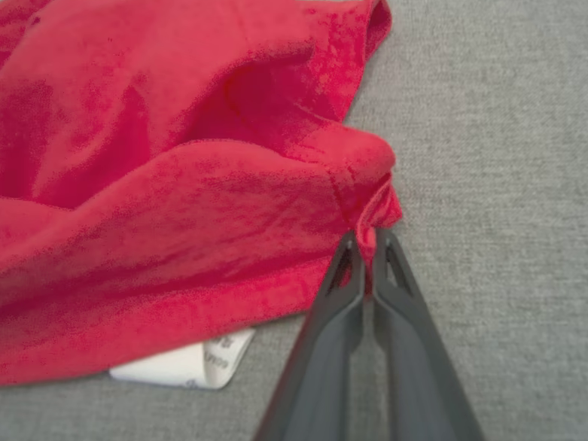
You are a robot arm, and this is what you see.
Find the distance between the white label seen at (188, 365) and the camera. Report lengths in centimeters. 10.0
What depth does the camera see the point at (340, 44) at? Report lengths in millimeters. 130
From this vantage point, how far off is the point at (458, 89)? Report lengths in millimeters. 122
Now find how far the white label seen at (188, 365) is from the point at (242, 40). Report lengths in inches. 3.3
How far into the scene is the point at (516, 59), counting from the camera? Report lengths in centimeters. 12.2
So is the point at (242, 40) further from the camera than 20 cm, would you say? no
